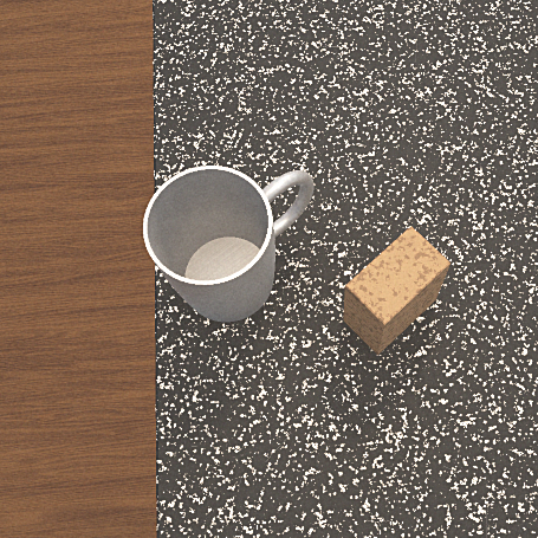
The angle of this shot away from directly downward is 20 degrees.
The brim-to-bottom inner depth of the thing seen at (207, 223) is 10 cm.
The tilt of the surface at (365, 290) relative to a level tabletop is 0 degrees.
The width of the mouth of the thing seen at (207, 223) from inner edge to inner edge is 8 cm.
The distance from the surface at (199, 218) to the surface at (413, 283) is 16 cm.
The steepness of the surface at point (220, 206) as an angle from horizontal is 86 degrees.
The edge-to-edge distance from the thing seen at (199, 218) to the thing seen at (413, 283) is 5 cm.
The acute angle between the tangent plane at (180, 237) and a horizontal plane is 86 degrees.
